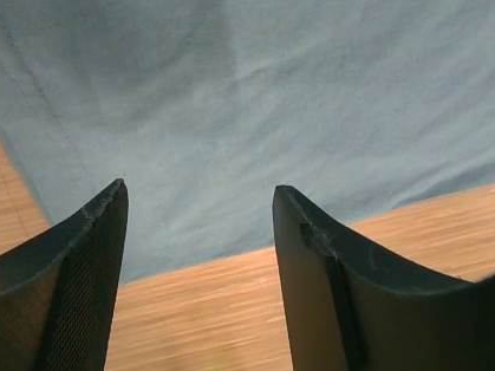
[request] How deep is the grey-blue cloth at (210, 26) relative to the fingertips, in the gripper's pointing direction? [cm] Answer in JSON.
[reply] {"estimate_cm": 5.3}
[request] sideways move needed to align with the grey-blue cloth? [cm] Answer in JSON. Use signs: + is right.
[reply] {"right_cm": 0.3}
